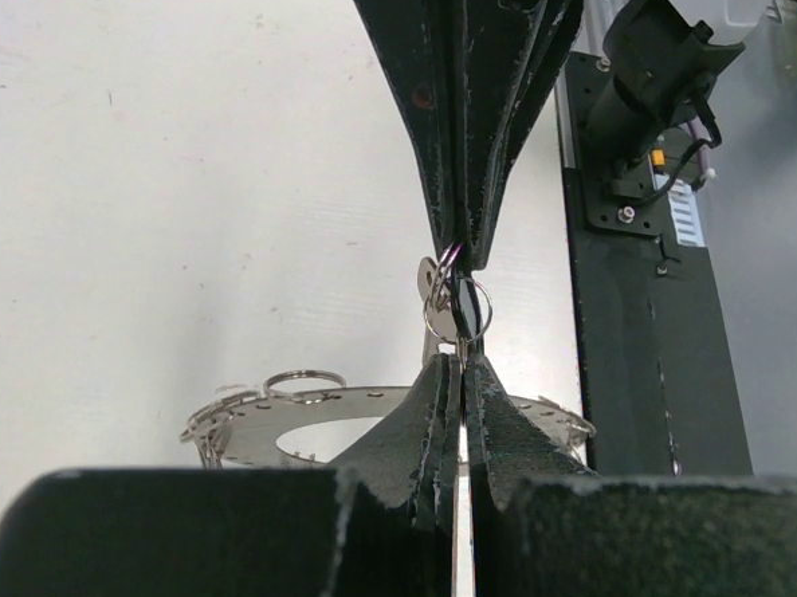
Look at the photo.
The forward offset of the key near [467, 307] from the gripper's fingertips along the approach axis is 0.8 in.
